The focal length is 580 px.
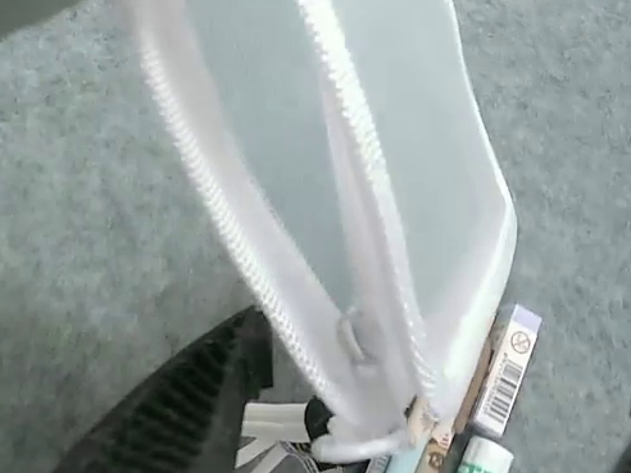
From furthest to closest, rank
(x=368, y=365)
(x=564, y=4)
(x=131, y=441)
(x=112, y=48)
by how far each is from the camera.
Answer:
(x=564, y=4) → (x=112, y=48) → (x=368, y=365) → (x=131, y=441)

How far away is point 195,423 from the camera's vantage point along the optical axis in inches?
3.73

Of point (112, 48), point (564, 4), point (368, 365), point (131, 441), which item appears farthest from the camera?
point (564, 4)

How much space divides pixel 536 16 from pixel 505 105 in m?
0.063

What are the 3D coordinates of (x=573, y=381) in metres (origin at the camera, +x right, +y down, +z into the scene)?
(0.124, 0.069, 0.279)

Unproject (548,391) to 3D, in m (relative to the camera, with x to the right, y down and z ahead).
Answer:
(0.110, 0.073, 0.275)

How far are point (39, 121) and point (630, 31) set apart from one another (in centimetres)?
32.5

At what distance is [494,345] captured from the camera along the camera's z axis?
0.265m

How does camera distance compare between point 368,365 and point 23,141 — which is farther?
point 23,141

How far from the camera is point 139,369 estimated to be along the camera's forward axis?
0.234 meters

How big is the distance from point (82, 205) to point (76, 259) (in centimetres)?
2.3

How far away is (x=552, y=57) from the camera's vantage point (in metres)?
0.327

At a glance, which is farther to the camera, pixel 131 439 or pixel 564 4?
pixel 564 4

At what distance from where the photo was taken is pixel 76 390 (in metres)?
0.226

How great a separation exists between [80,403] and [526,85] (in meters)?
0.267

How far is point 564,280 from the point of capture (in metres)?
0.292

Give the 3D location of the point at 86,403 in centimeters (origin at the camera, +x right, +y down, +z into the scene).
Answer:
(-8.8, 6.4, 22.6)

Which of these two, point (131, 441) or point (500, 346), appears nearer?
point (131, 441)

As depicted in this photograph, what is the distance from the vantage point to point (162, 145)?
0.853ft

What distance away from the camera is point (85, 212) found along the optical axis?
0.244 metres

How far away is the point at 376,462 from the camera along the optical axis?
240mm

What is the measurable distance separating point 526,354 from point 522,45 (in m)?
0.171

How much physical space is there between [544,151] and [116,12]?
0.223 m
